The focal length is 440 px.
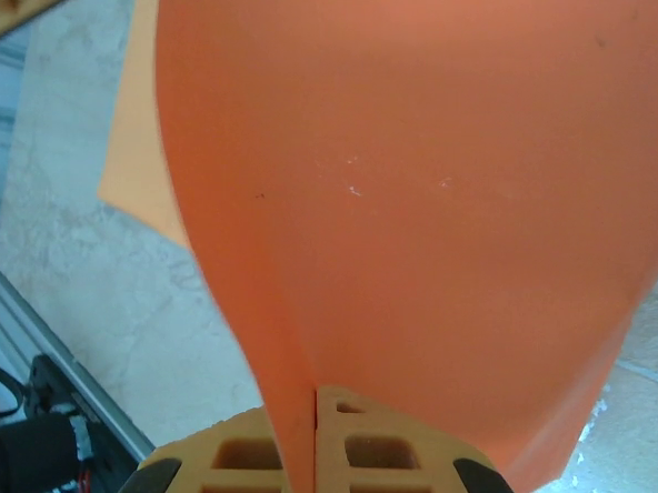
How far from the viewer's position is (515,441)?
17.6 cm

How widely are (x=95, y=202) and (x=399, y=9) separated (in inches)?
12.10

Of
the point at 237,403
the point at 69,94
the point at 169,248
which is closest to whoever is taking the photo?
the point at 237,403

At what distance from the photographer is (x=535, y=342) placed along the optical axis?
17.3 cm

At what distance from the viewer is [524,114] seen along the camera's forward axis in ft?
0.572

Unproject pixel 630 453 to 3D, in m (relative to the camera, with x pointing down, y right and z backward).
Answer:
(0.076, 0.110, -0.161)

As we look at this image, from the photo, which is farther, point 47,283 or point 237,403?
point 47,283

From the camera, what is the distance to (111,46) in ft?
1.198

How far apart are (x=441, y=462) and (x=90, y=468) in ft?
1.320

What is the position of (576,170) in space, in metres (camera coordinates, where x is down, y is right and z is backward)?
(-0.029, 0.093, -0.167)

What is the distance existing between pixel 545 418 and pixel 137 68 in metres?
0.359

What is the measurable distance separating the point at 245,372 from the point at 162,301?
0.094 metres

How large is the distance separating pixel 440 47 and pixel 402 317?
0.115 m

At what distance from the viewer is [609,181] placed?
162mm

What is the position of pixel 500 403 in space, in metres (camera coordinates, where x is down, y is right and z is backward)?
(0.063, 0.069, -0.177)

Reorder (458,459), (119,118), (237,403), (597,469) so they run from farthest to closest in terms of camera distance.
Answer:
(119,118) > (237,403) > (597,469) > (458,459)

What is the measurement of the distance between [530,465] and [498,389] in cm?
3.3

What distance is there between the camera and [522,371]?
175mm

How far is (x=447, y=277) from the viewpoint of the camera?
0.609 ft

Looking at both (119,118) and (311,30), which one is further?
(119,118)

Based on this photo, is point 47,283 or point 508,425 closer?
point 508,425

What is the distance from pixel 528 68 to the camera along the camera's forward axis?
17.4 cm

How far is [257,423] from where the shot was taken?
0.244ft
